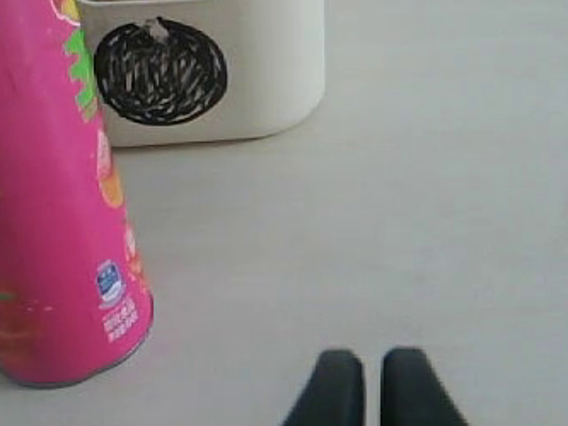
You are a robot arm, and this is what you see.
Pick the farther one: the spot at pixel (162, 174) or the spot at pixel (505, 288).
the spot at pixel (162, 174)
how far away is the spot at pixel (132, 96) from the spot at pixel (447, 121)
17.4 cm
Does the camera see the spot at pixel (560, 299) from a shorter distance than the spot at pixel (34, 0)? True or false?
false
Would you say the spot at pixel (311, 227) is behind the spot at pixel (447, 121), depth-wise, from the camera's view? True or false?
false
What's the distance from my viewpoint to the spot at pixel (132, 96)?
45.5 cm
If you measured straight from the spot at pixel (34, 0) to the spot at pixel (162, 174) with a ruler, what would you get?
20.3 cm
